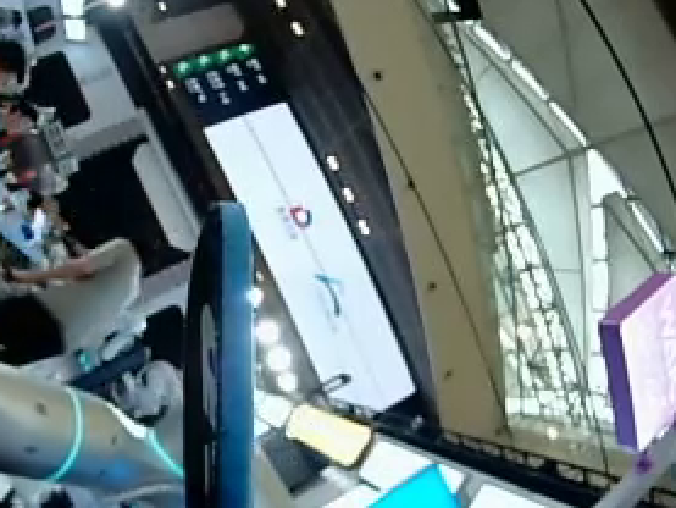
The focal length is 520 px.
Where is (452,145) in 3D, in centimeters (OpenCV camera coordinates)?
(157.3, -150.3, 683.5)

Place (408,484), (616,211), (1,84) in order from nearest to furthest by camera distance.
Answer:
(408,484) < (1,84) < (616,211)

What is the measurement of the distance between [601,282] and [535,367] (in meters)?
1.363

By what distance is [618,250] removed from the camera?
546.8cm

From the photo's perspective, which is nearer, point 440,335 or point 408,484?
point 408,484

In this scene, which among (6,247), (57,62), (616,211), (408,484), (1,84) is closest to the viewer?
(408,484)

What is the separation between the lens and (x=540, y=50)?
5.407m

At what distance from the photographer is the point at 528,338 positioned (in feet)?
20.724

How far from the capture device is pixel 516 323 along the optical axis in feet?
21.207

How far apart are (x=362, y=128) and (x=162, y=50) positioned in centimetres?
301.0

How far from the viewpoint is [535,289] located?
6.318 m

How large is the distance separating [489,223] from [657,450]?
504.8 centimetres

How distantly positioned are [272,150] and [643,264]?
195.27 inches

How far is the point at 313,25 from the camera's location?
670.4 centimetres

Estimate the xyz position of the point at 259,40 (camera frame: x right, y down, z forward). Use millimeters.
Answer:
(-1019, -3211, 7177)

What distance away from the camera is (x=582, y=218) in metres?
5.895

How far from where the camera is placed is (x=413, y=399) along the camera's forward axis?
6.972 m

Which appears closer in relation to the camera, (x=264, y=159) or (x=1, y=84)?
(x=1, y=84)

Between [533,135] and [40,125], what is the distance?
6018mm

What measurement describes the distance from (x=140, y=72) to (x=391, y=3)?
357.1 cm

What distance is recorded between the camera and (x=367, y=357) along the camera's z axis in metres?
6.939

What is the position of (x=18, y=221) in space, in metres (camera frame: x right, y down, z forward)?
(-2.080, -0.305, 2.959)

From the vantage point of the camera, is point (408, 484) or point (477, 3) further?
point (477, 3)
